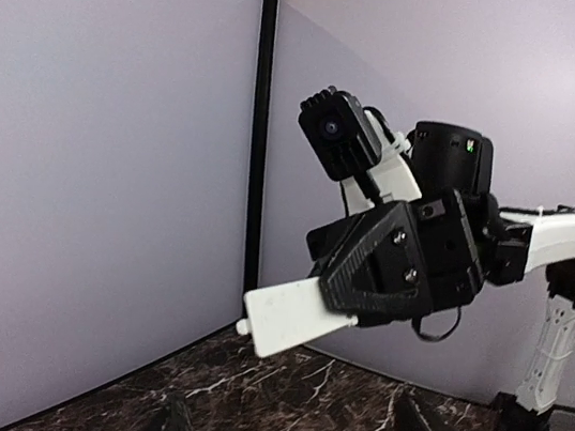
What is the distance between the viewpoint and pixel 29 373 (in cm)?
52.7

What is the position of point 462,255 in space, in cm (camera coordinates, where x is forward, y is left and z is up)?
(19.5, -10.1, -2.3)

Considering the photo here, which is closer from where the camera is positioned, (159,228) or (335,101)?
(335,101)

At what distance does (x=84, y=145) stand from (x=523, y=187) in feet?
2.778

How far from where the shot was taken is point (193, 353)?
830mm

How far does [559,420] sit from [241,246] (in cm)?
93.3

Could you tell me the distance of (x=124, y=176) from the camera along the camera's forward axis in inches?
26.50

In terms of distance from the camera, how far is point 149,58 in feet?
2.169

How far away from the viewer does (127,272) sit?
71.4 centimetres

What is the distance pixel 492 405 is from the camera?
689mm

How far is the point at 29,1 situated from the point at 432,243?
66.2 centimetres

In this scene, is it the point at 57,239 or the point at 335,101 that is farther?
the point at 57,239

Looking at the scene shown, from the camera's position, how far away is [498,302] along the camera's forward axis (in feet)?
2.264

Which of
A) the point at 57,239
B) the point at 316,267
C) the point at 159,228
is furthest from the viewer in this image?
the point at 159,228

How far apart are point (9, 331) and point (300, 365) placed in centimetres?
63.2

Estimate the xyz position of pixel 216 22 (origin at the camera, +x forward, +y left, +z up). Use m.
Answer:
(0.786, 0.169, 0.460)

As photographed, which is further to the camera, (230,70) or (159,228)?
(230,70)

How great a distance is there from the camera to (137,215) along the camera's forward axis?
2.352 ft

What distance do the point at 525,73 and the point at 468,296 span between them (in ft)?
2.120

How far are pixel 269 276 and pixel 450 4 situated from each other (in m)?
0.852

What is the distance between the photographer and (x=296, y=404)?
0.676 metres

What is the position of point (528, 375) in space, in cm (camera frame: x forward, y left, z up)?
(46.0, -38.4, -25.5)

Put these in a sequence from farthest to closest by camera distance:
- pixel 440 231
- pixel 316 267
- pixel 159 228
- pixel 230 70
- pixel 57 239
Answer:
pixel 230 70 > pixel 159 228 > pixel 57 239 > pixel 440 231 > pixel 316 267
